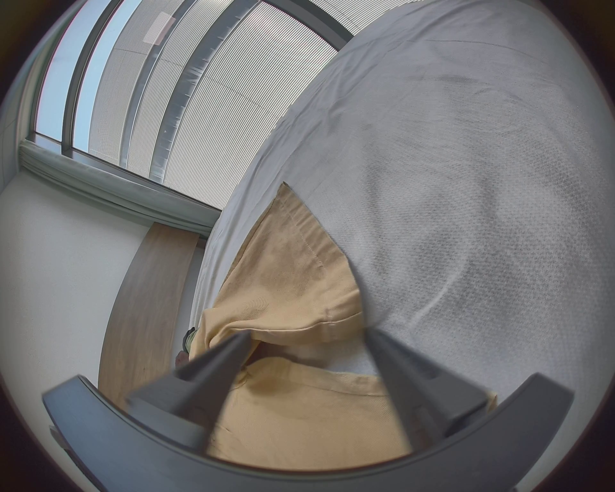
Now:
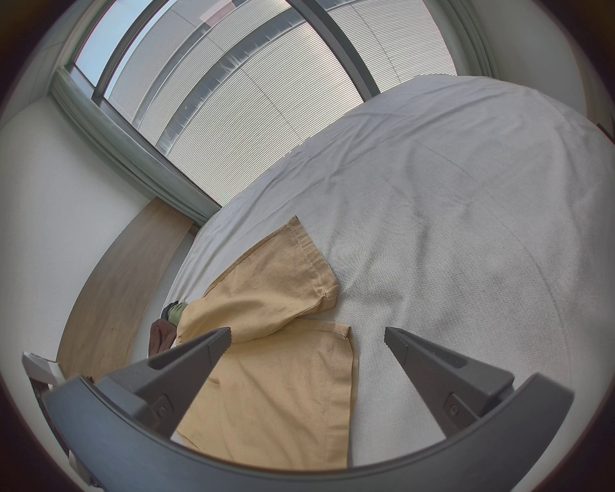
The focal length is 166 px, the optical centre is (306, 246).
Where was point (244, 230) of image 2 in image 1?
[240, 225]
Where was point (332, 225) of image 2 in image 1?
[358, 164]
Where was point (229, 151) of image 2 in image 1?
[211, 150]
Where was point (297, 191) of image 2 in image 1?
[290, 152]
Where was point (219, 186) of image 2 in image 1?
[214, 190]
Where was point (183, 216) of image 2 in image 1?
[187, 233]
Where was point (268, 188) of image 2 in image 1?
[258, 169]
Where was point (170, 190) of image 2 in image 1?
[165, 210]
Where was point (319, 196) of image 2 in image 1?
[321, 141]
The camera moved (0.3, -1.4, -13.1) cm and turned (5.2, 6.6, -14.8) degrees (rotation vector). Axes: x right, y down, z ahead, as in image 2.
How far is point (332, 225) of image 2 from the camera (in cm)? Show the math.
Same point in image 1: (358, 164)
Lens distortion: too large to triangulate
Depth ≈ 28.2 cm
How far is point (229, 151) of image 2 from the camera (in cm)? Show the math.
Same point in image 1: (211, 150)
Lens distortion: too large to triangulate
Depth ≈ 98.8 cm
